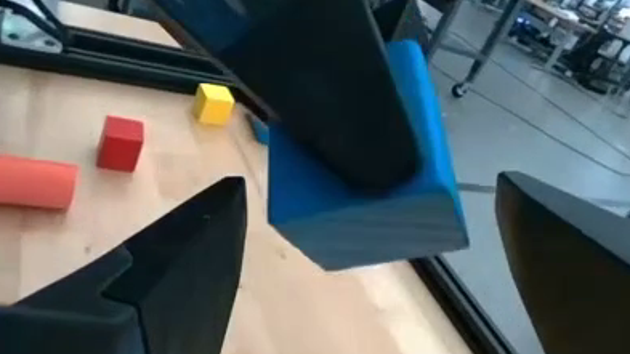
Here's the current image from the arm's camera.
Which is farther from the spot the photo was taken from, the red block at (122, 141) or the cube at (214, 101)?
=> the cube
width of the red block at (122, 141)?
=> approximately 3.0 centimeters
